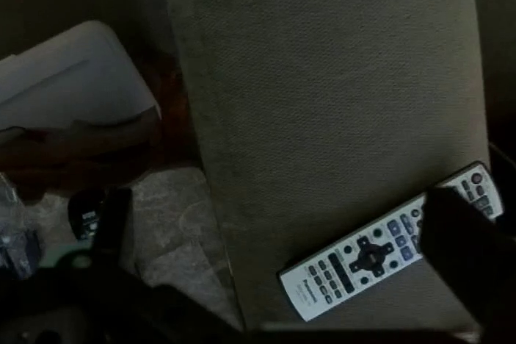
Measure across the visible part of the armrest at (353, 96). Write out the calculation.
Physical span ~ 25.7 cm
Edges: (191, 109), (483, 86)
Span in pixels = sqrt((483 - 191)**2 + (109 - 86)**2) = 293 px
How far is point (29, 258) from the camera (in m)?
0.58
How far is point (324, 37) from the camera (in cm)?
42.1
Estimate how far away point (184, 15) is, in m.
0.47
